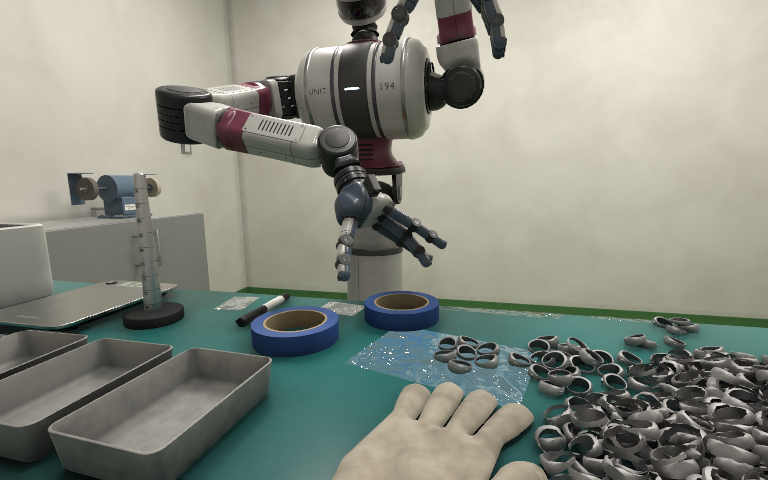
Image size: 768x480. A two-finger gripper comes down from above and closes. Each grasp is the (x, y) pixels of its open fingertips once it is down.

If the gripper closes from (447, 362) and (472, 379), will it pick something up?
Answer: No

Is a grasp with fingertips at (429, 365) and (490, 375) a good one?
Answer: Yes

